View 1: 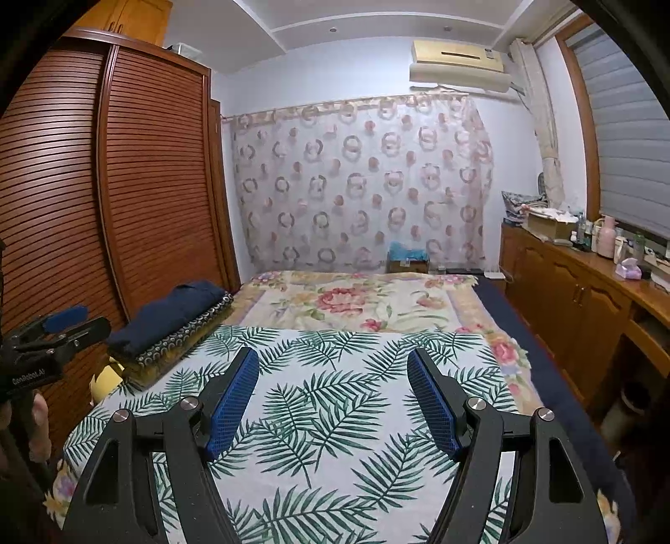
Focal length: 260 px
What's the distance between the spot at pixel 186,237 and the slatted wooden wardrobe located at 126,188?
42.2 cm

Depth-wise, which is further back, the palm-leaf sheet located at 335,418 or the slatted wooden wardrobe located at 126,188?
The slatted wooden wardrobe

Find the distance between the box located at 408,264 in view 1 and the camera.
189.0 cm

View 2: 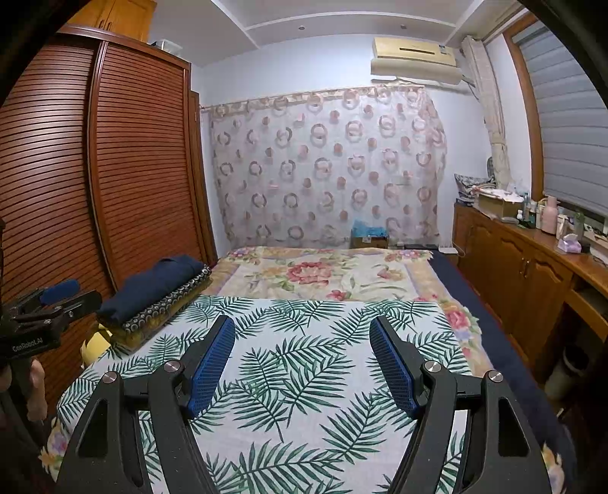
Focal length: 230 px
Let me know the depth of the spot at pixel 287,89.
174.7 cm

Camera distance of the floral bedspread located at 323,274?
123.6 cm

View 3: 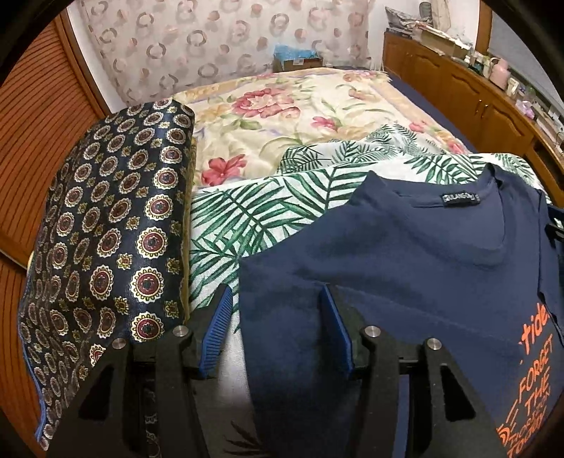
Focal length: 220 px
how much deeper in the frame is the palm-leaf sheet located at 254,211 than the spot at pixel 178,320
5.1 cm

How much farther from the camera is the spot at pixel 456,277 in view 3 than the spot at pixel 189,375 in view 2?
3.3 cm

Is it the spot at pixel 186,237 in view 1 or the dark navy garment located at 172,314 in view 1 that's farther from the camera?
The spot at pixel 186,237 in view 1

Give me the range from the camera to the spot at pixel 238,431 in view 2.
23.3 cm

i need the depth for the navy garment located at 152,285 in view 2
42.6 cm

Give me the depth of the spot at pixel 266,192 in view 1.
210.7 cm

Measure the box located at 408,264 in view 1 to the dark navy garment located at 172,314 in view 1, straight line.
171.1 cm

